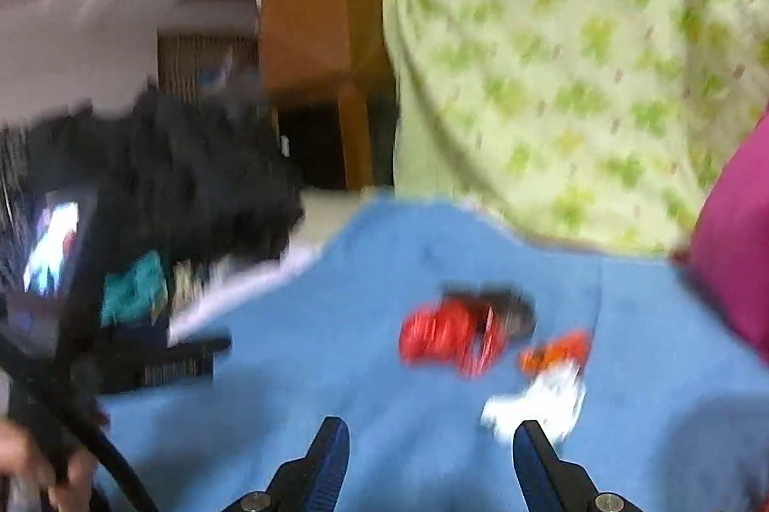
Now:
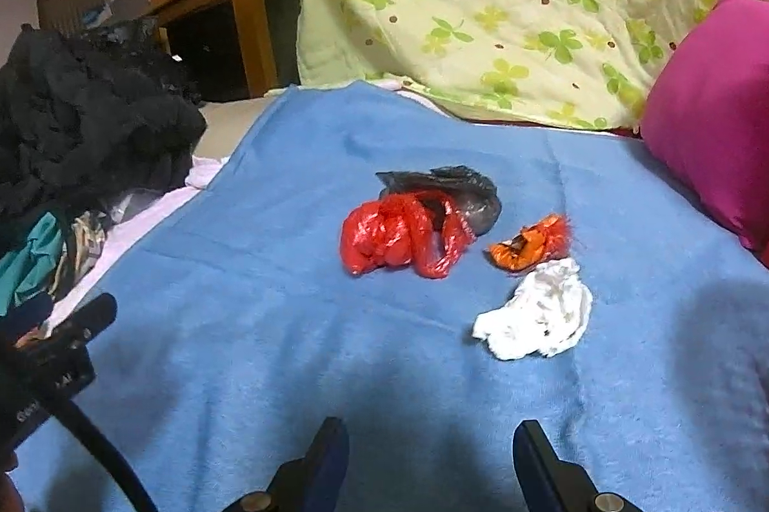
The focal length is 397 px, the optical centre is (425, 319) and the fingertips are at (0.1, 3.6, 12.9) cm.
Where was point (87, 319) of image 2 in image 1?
[203, 344]
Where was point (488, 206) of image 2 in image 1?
[525, 317]
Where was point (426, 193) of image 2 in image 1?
[473, 303]
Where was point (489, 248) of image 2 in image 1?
[521, 353]
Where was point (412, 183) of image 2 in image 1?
[463, 293]
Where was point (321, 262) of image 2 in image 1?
[382, 350]
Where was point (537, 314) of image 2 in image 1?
[538, 404]
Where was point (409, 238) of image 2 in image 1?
[453, 339]
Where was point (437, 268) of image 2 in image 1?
[472, 366]
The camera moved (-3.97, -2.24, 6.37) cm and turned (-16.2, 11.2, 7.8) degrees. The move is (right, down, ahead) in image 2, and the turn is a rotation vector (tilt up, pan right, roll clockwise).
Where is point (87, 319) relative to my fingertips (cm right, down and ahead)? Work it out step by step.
Match in image 1: (203, 344)
Lens distortion: too large to triangulate
Estimated depth ≈ 15.6 cm
Right of the camera ≈ -18.4 cm
Down from the camera ≈ 0.0 cm
Offset = (right, down, depth) − fingertips = (-18.4, 0.0, 15.6) − (0.1, 3.6, 12.9) = (-18.5, -3.6, 2.7) cm
Between the fingers? no
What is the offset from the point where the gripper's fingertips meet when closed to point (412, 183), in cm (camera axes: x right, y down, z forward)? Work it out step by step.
Match in image 1: (463, 293)
Lens distortion: small
Corrected for the turn = (463, 293) rotated by (16.2, -11.2, -7.8) degrees = (373, 175)
Shift in x = 373 − 412 = -39 px
Pixels from centre = 373 − 425 = -52 px
Depth = (focal length × move right − pixels from centre × move ahead) ÷ shift = (397 × (-3.97) − (-52) × 6.37) ÷ (-39) = (-1576.09 − (-331.24)) ÷ (-39) = -1244.85 ÷ (-39) = 31.9 cm
Right of the camera ≈ -1.1 cm
Down from the camera ≈ -11.4 cm
Offset = (right, down, depth) − fingertips = (-1.1, -11.4, 31.9) − (0.1, 3.6, 12.9) = (-1.2, -15.0, 19.0) cm
Between the fingers? no
